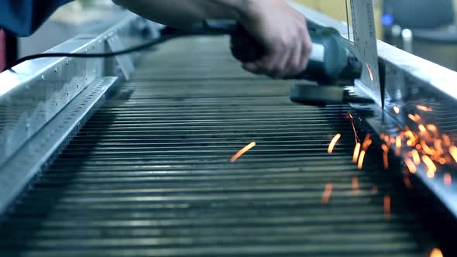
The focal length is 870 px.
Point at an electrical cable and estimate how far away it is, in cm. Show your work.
Pixel: (107, 53)
Edge pixels: (8, 66), (194, 33)
Apparent size = √((194 - 8)² + (66 - 33)²) = 189 px
Real size ≈ 33.5 cm
Depth = focal length · real size / apparent size = 870 · 33.5 / 189 = 154.2 cm
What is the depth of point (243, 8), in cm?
159.5
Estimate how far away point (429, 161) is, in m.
1.410
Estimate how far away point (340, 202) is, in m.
1.332
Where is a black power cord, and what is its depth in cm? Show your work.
Pixel: (164, 36)
Edge pixels: (6, 69), (238, 27)
Apparent size = √((238 - 6)² + (69 - 27)²) = 236 px
Real size ≈ 42.7 cm
Depth = focal length · real size / apparent size = 870 · 42.7 / 236 = 157.4 cm
